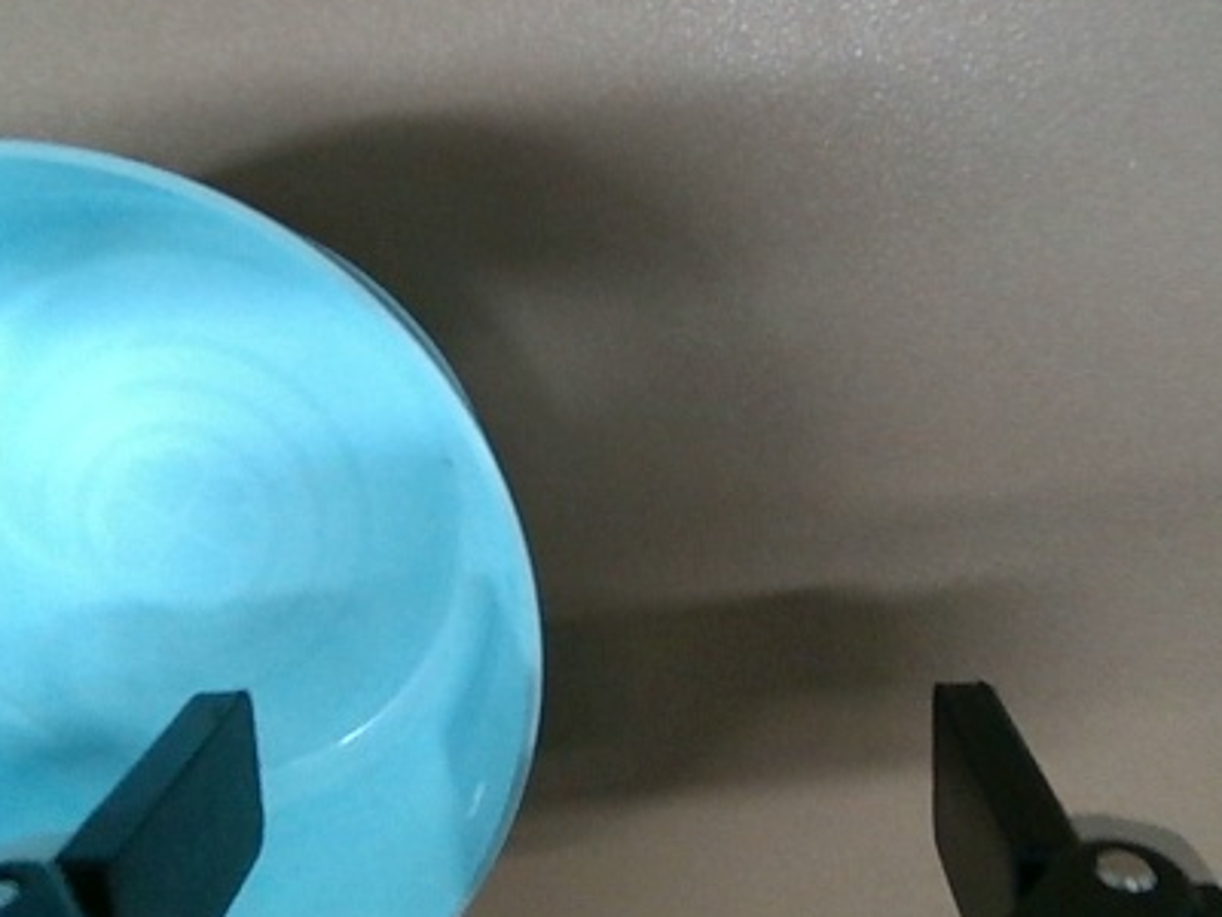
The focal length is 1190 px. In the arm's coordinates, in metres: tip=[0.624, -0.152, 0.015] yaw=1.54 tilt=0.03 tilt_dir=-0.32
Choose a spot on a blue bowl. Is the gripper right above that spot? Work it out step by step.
Blue bowl: pixel (68, 450)
Spot straight below the gripper: (610, 638)
Offset right in the picture ≈ -0.084 m
Offset up in the picture ≈ 0.033 m
Picture right, in the arm's axes = (cos(yaw), sin(yaw)) = (cos(1.54), sin(1.54)) = (0.031, 1.000)
Picture up, in the arm's axes = (-sin(yaw), cos(yaw)) = (-1.000, 0.031)
Move = offset right × picture right + offset up × picture up = -0.084 × (0.031, 1.000) + 0.033 × (-1.000, 0.031) = (-0.036, -0.083) m
Goal = tip + move = (0.624, -0.152) + (-0.036, -0.083) = (0.588, -0.235) m
Distance to move = √((-0.036)² + (-0.083)²) = 0.090 m
Lined up (within 0.02 m)? 0.090 ≥ 0.02, so no
